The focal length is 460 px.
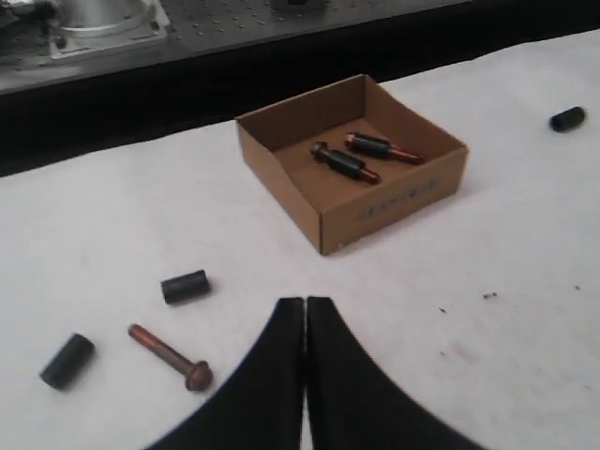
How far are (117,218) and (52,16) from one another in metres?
0.27

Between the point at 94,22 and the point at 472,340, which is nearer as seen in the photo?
the point at 472,340

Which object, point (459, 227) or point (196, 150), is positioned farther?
point (196, 150)

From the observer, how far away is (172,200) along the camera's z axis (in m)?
0.42

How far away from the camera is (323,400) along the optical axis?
7.5 cm

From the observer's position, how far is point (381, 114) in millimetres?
473

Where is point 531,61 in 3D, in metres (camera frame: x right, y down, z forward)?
(0.283, -0.177, 0.575)

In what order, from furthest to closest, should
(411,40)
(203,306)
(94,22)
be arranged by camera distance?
(411,40) > (94,22) > (203,306)

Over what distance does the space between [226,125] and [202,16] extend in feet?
0.51

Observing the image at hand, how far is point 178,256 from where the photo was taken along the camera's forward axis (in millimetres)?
375

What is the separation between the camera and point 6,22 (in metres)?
0.50

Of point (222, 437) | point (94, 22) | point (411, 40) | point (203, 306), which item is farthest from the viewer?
point (411, 40)

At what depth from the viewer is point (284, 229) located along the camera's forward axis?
15.47 inches

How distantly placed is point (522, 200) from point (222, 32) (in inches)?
14.29

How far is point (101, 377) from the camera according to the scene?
30.8 centimetres

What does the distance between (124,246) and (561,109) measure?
0.46m

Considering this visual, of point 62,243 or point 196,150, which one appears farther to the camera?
point 196,150

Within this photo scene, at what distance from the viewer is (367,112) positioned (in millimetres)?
493

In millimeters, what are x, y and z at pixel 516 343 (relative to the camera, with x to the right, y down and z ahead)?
(145, 93, 315)

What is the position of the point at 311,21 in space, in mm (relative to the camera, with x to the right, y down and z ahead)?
(13, -216, 546)

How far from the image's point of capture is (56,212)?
0.41 m

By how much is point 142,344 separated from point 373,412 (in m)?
0.28
